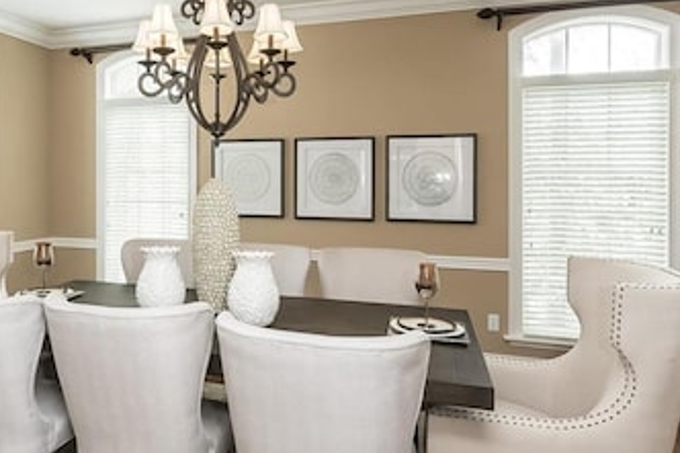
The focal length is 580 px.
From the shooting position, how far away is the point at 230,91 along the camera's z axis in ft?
15.2

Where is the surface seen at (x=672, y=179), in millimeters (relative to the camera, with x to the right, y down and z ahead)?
(2082, -324, 4156)

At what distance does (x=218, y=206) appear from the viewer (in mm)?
2526

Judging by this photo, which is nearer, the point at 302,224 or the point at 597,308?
the point at 597,308

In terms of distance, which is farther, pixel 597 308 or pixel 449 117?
pixel 449 117

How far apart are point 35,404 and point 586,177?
3681 millimetres

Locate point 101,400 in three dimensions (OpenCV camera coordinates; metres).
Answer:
(-0.76, 0.55, 1.78)

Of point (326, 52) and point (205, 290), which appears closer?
point (205, 290)

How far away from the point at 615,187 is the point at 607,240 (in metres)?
0.36

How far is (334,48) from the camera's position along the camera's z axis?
4476mm

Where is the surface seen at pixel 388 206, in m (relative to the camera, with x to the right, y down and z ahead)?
(0.33, -0.16, 4.45)

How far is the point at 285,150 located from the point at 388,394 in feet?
10.7

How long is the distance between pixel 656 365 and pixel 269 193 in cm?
315

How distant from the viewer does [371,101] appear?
445 cm

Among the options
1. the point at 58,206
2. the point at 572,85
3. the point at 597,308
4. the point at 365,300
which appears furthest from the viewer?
the point at 58,206

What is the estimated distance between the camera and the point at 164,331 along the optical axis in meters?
1.67

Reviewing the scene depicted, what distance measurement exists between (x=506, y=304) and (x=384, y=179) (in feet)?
3.97

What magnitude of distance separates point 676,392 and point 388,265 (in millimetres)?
1477

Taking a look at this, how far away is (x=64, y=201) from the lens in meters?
4.99

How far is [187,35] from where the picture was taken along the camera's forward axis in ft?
15.4

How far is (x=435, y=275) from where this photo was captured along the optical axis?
8.04 ft

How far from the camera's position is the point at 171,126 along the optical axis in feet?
15.7

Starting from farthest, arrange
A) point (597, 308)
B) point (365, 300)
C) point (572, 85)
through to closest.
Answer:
point (572, 85)
point (365, 300)
point (597, 308)
